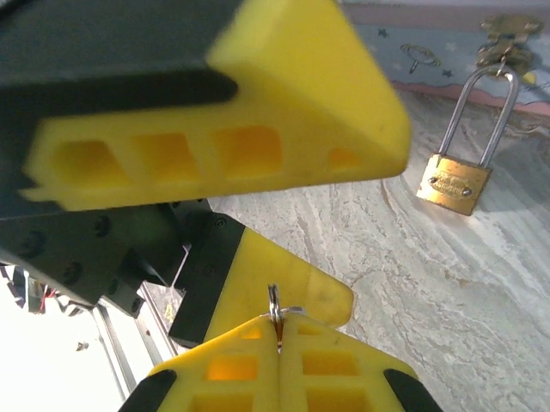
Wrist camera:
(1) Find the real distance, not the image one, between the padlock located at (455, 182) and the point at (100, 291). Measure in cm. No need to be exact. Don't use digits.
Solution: Seventeen centimetres.
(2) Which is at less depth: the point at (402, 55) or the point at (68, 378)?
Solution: The point at (402, 55).
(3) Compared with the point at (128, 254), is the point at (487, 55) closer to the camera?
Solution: No.
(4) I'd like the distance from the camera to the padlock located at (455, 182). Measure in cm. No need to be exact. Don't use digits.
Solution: Seventeen centimetres.
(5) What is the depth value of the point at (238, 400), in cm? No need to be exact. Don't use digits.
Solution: Six centimetres.
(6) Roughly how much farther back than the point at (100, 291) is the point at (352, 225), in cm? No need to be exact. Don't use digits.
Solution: Eleven centimetres.
